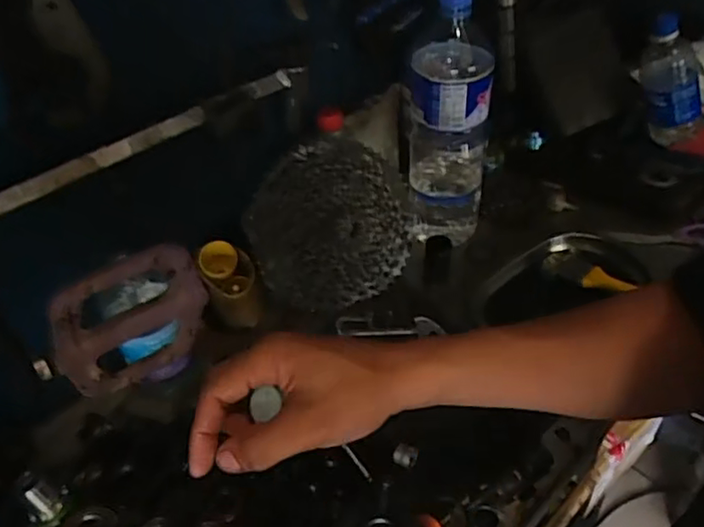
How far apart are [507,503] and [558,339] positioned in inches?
8.76

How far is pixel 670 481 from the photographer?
138.3 centimetres

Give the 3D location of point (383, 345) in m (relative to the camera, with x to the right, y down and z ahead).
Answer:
(0.019, 0.051, 0.387)

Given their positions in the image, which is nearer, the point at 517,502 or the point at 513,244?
the point at 517,502

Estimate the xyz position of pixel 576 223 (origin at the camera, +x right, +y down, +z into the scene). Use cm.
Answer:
(30.1, -5.3, 83.8)

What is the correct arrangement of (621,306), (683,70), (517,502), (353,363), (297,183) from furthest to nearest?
(683,70) > (297,183) > (517,502) > (621,306) > (353,363)

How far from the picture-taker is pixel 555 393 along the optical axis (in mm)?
403

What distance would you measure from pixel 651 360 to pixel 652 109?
20.95 inches

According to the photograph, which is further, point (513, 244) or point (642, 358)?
point (513, 244)

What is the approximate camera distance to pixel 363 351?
38.2cm

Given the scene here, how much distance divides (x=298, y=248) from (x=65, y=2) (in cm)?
32.4

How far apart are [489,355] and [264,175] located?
1.235 feet

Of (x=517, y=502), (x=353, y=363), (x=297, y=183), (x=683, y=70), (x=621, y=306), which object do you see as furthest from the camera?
(x=683, y=70)

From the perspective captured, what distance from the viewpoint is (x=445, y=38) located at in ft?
2.30

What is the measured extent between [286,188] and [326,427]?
1.257 ft

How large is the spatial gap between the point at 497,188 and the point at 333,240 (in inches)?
11.68

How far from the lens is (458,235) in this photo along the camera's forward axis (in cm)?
82.0

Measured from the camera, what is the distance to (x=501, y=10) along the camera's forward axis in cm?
81.1

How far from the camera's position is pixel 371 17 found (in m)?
0.71

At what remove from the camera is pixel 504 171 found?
88.8cm

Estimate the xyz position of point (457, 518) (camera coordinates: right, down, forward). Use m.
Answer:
(0.092, 0.222, 0.545)

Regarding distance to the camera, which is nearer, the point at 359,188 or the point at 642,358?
the point at 642,358

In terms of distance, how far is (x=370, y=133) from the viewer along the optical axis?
2.742 ft
